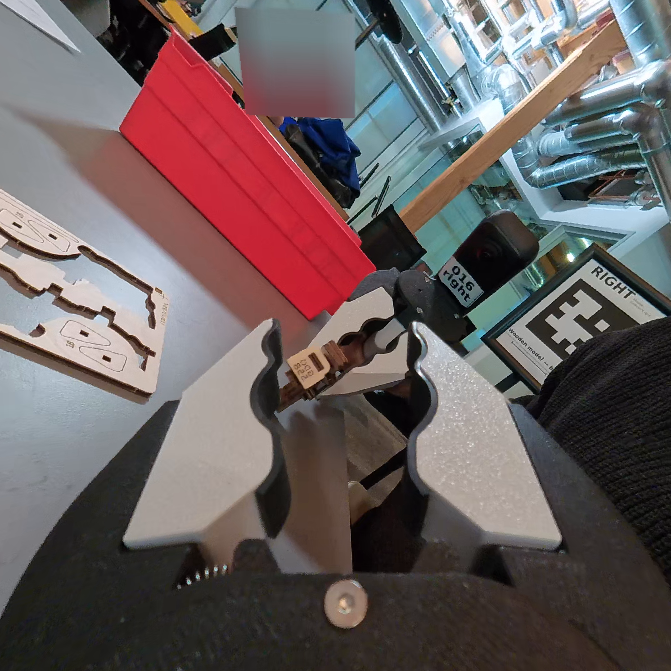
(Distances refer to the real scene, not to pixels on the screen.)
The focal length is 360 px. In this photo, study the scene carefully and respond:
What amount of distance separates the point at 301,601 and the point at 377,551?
0.766 feet

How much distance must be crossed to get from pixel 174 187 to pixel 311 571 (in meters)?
0.38

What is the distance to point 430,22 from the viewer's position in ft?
14.48

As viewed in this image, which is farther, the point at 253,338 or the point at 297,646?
the point at 253,338

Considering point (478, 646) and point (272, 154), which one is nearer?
point (478, 646)

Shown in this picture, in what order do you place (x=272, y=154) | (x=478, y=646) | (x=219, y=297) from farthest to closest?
(x=272, y=154) > (x=219, y=297) > (x=478, y=646)

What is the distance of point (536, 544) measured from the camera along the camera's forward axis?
0.06 metres

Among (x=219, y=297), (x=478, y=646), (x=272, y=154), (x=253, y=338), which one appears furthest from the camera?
(x=272, y=154)

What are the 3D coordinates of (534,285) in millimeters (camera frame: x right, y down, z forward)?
(2452, -580, 4385)

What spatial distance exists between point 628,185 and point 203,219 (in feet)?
13.74

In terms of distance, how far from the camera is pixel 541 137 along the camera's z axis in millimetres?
3682

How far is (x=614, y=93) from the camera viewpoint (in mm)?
2218

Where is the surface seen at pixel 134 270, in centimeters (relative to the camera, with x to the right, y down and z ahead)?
(-12.2, -3.8, 23.1)

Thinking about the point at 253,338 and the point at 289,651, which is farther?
the point at 253,338

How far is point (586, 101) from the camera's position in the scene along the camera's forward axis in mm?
2473

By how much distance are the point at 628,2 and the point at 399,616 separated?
3.13 metres

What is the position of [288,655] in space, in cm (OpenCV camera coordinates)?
(-0.6, 4.0, 4.3)

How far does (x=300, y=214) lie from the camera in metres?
0.39

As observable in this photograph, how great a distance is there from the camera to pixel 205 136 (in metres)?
0.37

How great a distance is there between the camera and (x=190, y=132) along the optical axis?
14.51 inches

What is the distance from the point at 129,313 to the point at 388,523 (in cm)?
22.6

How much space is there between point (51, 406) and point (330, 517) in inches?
5.92

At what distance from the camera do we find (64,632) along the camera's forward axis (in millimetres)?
50
